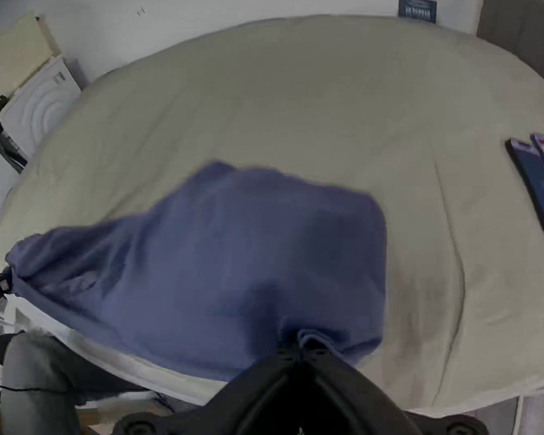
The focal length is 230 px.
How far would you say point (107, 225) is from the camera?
0.797 ft

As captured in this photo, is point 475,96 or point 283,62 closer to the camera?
point 475,96

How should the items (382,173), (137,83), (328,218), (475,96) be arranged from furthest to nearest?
1. (137,83)
2. (475,96)
3. (382,173)
4. (328,218)

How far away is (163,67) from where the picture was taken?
59.4cm

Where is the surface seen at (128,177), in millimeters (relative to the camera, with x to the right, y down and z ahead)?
(-202, -59, 288)

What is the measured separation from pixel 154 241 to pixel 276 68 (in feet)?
1.168

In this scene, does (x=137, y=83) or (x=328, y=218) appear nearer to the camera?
(x=328, y=218)

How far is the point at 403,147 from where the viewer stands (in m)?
0.216

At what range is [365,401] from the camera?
5.0cm

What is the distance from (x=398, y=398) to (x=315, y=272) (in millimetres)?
113

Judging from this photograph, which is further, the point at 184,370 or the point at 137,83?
the point at 137,83

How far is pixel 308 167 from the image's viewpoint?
0.224 metres

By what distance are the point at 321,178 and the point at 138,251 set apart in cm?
19.5

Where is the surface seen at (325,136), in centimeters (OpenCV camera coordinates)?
(5.8, -9.1, 24.3)

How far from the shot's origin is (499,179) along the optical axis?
0.563 ft

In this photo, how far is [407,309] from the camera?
0.456 ft

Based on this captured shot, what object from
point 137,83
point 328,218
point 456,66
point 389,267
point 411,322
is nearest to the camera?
point 411,322

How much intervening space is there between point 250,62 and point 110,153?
32.1 cm

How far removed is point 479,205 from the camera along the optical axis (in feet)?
0.537

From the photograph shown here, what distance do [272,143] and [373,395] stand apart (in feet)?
0.807

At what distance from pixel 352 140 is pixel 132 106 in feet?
1.645

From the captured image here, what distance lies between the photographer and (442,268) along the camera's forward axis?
14.6 centimetres

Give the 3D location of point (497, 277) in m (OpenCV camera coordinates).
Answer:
(0.191, 0.048, 0.127)
